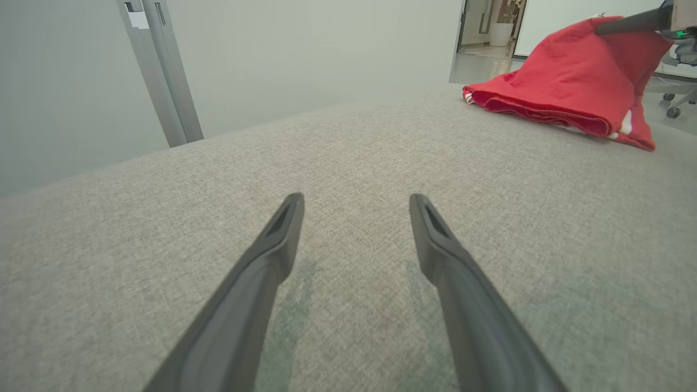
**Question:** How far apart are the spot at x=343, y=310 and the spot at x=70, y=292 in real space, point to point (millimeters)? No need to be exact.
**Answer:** I'd say 114 millimeters.

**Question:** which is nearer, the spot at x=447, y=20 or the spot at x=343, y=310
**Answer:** Should be the spot at x=343, y=310.

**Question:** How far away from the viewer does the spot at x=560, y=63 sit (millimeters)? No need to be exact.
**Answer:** Around 281 millimeters.

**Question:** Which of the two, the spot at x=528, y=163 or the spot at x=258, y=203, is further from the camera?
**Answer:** The spot at x=528, y=163 is further away.

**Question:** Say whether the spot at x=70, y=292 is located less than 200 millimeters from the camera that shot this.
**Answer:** yes

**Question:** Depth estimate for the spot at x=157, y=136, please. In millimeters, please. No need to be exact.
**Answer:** Approximately 496 millimeters.

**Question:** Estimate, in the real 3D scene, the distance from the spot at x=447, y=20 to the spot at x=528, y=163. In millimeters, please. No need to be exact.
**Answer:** It's about 956 millimeters.

